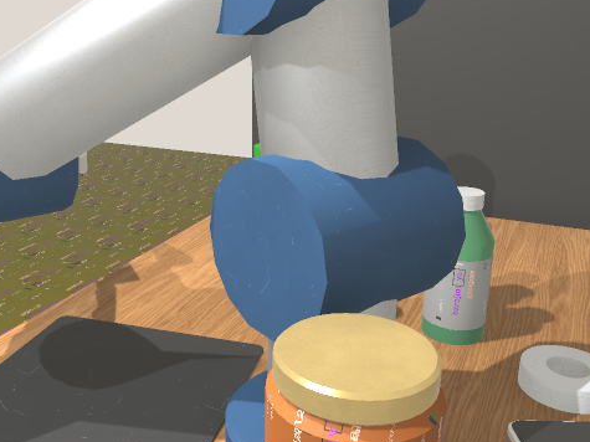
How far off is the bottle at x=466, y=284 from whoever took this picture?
About 0.575 m.
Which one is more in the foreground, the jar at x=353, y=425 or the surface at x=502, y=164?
The jar at x=353, y=425.
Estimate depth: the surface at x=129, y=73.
About 0.361 m.
